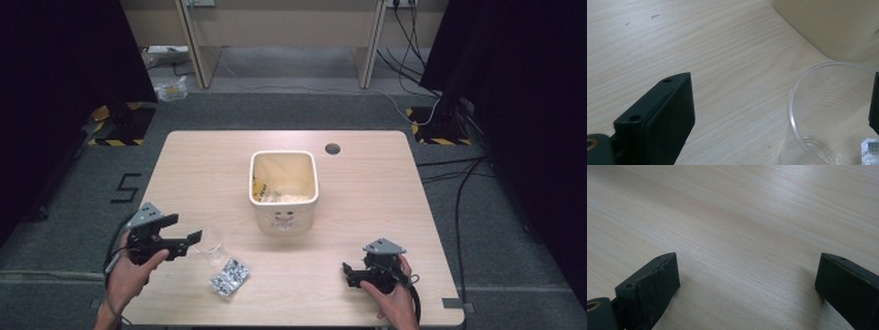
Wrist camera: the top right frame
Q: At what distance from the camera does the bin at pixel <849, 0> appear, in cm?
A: 19.5 centimeters.
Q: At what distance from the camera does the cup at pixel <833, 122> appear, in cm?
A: 21.4 centimeters.
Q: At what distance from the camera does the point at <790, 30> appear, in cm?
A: 28.5 centimeters.
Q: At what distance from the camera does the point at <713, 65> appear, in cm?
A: 25.3 centimeters.
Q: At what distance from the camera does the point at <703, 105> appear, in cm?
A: 22.6 centimeters.
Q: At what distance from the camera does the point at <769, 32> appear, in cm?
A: 28.2 centimeters.
